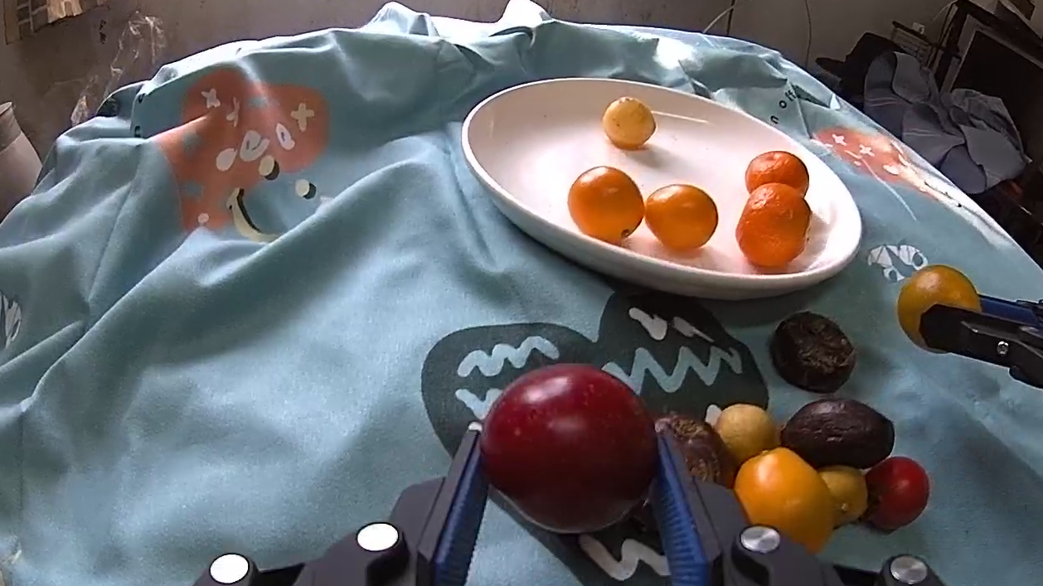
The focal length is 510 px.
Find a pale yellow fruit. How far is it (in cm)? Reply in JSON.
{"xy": [629, 124], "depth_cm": 33.6}
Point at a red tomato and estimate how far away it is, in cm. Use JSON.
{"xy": [896, 483], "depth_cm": 16.0}
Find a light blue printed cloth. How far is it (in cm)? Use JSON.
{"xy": [256, 297], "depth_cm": 19.9}
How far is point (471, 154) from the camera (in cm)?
25.7
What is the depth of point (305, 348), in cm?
19.4
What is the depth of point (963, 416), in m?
0.21
